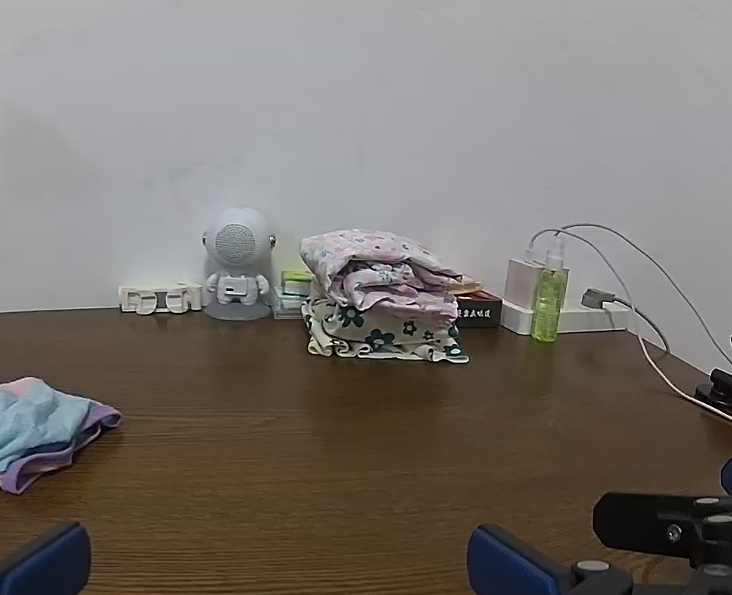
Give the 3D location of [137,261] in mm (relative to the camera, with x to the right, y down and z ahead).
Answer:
(-292, -52, 710)

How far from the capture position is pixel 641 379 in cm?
60.0

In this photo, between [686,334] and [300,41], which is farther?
[686,334]

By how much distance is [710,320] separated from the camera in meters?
0.96

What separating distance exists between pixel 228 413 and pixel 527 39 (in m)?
0.67

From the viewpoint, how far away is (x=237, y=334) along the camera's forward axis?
62.2 centimetres

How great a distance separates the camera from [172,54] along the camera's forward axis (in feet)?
2.17

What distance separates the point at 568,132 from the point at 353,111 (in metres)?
0.33

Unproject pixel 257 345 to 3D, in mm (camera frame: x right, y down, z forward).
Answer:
(-111, 49, 587)

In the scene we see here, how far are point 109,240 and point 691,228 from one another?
3.022 ft

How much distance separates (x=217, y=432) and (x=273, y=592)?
6.74 inches

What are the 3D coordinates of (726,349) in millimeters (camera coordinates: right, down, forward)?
(718, 71, 983)

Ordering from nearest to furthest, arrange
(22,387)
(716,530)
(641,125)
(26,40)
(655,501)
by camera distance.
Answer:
(716,530) < (655,501) < (22,387) < (26,40) < (641,125)

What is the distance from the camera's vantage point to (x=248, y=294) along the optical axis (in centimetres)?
69.5

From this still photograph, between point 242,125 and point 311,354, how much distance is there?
0.32 metres

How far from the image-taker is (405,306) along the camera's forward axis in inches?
21.50

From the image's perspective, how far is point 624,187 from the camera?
851 millimetres

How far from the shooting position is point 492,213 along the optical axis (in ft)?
2.66

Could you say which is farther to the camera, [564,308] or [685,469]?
[564,308]

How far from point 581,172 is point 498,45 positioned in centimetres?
22.3

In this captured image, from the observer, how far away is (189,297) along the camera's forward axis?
0.70 metres

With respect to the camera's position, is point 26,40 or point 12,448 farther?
point 26,40

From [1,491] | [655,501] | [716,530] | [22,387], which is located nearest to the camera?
[716,530]
